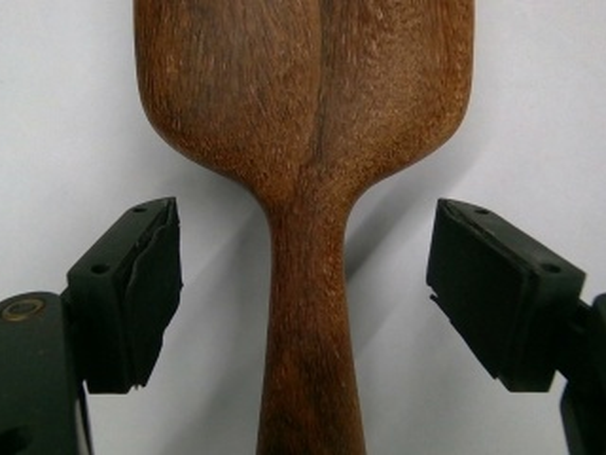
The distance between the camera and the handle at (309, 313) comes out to 3.7 in.
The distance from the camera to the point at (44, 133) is 4.9 in.
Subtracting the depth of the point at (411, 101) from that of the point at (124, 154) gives 1.2 in.
